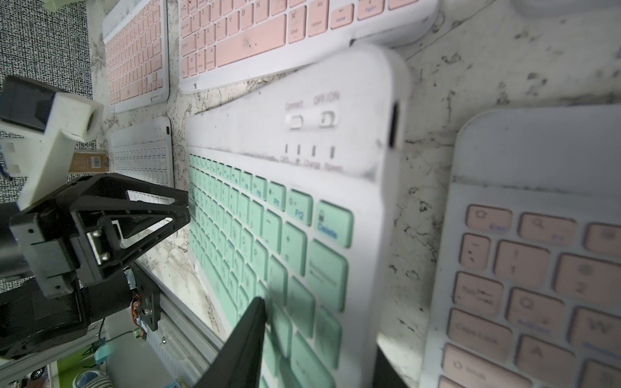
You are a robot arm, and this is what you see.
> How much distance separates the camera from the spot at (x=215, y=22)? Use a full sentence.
The depth of the spot at (x=215, y=22) is 205 millimeters.
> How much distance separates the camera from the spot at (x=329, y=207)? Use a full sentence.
The depth of the spot at (x=329, y=207) is 66 millimeters.
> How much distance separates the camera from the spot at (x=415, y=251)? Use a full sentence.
The depth of the spot at (x=415, y=251) is 115 millimeters.
